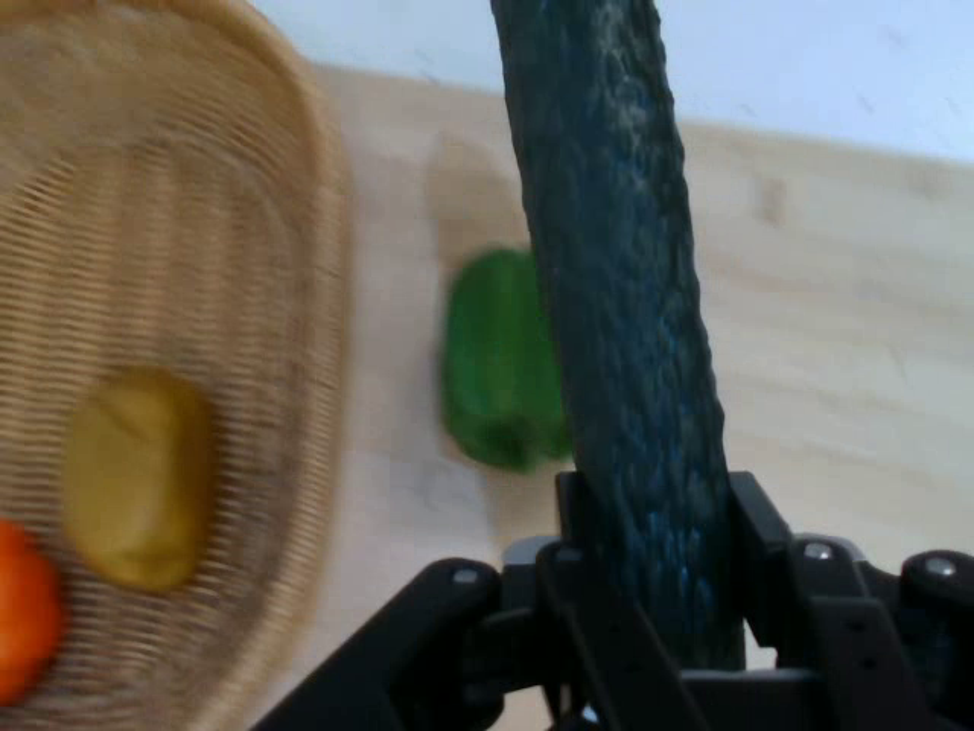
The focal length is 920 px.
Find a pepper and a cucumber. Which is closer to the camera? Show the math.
Pepper: at (495, 367), depth: about 33.9 cm
Cucumber: at (624, 337), depth: about 15.7 cm
Comparison: 15.7 < 33.9
Closer to the camera: cucumber
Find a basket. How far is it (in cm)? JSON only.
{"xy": [200, 229], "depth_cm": 44.7}
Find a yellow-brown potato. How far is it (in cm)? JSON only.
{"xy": [134, 477], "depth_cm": 35.7}
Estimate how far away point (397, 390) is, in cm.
41.1
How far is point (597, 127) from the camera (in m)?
0.16
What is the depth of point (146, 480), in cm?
35.8
